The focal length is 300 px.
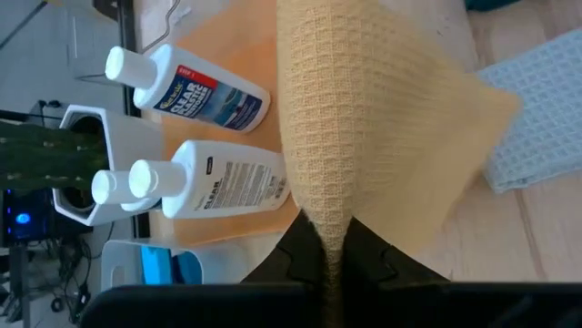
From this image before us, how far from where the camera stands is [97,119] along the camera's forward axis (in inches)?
12.89

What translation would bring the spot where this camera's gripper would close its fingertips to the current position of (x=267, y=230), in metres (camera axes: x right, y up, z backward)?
(-0.041, -0.058, -0.248)

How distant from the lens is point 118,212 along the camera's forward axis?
0.341m

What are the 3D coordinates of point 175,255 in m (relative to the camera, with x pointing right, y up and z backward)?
(-0.134, -0.100, -0.332)

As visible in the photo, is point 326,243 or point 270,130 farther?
point 270,130

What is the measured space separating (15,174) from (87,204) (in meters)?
0.084

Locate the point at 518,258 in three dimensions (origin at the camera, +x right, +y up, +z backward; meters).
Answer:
(0.184, -0.075, -0.237)

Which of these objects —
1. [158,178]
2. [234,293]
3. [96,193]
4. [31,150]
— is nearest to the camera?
[234,293]

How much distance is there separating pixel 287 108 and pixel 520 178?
0.708 feet

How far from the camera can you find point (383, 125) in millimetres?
102

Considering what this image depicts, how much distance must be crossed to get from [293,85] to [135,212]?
247 mm

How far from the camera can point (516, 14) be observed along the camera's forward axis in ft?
0.810

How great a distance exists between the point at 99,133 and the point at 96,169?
4.8cm

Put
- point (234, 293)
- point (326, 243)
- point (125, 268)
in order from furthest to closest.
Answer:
point (125, 268), point (326, 243), point (234, 293)

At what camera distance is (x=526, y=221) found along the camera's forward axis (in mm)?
236

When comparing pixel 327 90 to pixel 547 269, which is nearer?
pixel 327 90

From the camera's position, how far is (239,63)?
39.3cm

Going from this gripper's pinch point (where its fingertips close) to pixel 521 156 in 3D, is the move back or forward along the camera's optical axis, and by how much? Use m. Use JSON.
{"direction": "forward", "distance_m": 0.110}

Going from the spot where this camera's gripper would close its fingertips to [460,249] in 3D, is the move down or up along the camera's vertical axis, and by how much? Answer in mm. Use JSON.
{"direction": "down", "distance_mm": 54}

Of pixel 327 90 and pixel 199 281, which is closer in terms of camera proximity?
pixel 327 90

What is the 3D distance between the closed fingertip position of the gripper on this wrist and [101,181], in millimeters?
194

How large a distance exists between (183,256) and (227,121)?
164 mm

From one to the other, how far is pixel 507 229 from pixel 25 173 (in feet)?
1.411

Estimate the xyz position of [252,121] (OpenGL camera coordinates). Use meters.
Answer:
(-0.050, 0.054, -0.356)

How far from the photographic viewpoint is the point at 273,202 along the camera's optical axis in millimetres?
325

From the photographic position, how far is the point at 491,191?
9.81 inches

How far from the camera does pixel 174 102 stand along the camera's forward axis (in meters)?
0.267
